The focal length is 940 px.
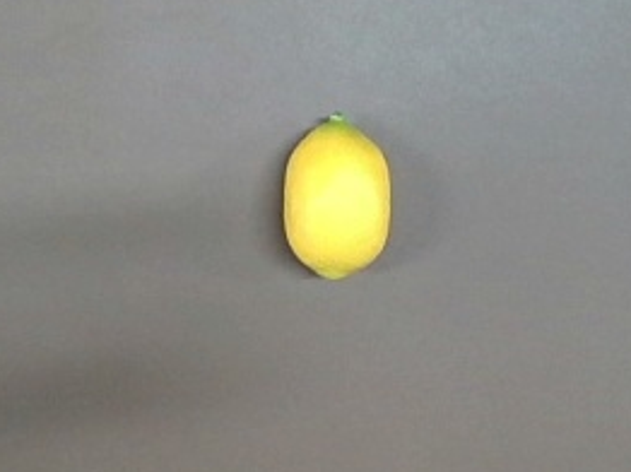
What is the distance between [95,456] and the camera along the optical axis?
57.6cm

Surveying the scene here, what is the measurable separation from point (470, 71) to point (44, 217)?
0.268 meters

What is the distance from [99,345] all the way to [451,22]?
11.23 inches

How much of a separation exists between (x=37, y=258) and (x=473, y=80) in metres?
0.281

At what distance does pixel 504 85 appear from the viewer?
1.835 ft

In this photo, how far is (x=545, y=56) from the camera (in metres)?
0.558

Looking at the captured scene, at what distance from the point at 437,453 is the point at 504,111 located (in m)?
0.214

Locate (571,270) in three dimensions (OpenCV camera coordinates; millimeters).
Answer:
(154, 22, 577)

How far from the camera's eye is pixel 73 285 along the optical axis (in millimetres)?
561

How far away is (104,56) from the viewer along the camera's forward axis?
54.4 centimetres

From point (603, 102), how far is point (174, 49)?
0.253 meters

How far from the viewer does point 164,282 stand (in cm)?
56.4

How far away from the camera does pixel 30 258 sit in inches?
21.96

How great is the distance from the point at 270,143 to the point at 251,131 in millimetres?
13

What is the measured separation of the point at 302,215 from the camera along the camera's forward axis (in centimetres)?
50.6

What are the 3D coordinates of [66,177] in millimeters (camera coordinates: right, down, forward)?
(-150, -35, 552)

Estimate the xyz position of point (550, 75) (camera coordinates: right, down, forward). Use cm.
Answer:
(13.6, -9.3, 56.0)

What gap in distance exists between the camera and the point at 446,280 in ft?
1.881
